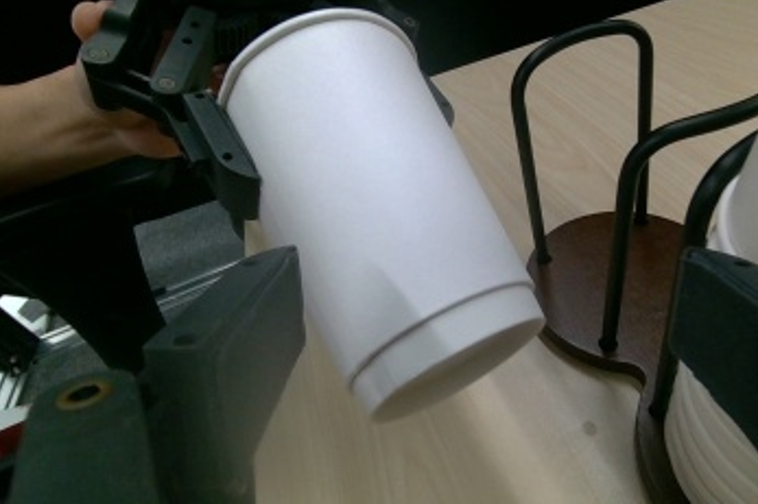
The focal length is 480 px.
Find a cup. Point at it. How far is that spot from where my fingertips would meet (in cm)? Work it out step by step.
Where the fingertips would meet: pixel (482, 269), depth ≈ 11.2 cm
Cup: pixel (387, 199), depth ≈ 12.7 cm
Forward = object depth - fingertip depth = 12.7 - 11.2 = 1.5 cm
Right of the fingertips ≈ -2.4 cm
Down from the fingertips ≈ -1.8 cm
Total distance = sqrt(forward^2 + right^2 + down^2) = sqrt(1.5^2 + (-2.4)^2 + (-1.8)^2) = 3.4 cm
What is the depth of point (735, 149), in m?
0.130
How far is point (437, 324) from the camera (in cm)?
11.7
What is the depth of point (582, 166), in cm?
34.7
